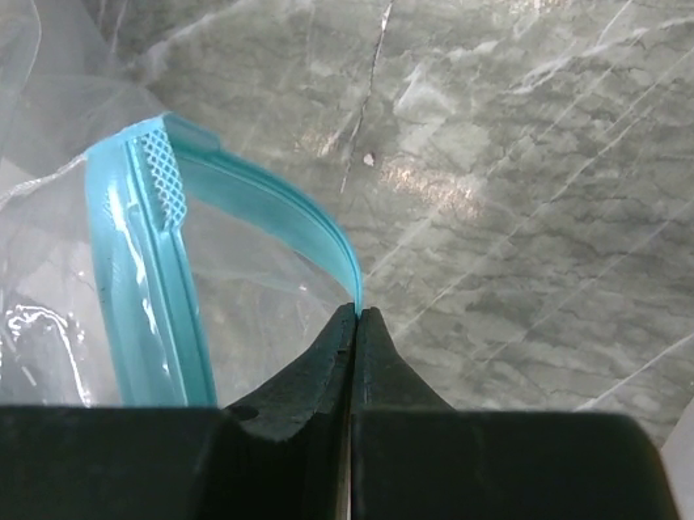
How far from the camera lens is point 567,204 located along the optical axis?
18.9cm

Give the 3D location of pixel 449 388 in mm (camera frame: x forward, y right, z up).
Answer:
(242, 49, -61)

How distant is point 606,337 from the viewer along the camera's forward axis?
0.654 ft

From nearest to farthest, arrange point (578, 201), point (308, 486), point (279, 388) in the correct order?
1. point (308, 486)
2. point (279, 388)
3. point (578, 201)

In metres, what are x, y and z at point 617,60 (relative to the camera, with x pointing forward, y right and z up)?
(0.166, 0.091, 0.067)

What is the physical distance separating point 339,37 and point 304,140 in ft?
0.155

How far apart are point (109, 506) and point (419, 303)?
8.20 inches

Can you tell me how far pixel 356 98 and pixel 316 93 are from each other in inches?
0.77

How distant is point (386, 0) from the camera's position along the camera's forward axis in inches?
7.66

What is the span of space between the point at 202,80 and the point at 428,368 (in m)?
0.174

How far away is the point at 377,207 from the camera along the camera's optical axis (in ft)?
0.745

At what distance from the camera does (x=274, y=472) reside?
4.8 cm

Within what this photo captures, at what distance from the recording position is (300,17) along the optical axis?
0.213m

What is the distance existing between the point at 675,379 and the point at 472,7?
0.161m

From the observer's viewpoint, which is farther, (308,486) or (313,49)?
(313,49)

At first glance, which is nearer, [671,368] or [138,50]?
[671,368]

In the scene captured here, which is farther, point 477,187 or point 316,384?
point 477,187

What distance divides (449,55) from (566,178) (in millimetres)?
64

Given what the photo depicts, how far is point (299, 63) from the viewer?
0.221 m

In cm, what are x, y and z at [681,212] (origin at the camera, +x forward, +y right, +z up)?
(17.2, 11.7, 1.6)

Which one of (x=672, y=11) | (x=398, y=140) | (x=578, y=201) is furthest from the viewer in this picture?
(x=398, y=140)

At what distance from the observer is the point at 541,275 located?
0.203m

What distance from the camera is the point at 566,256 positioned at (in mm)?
196
